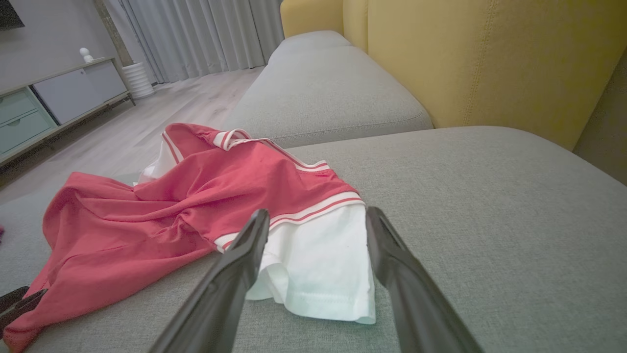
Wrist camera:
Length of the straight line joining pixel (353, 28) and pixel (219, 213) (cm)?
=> about 188.0 cm
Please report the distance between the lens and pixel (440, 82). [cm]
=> about 55.8 cm
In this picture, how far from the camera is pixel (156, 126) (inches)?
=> about 74.1 in
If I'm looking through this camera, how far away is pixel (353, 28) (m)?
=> about 1.652 m
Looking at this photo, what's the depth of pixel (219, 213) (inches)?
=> about 9.2 in
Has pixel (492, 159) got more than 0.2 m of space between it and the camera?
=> yes
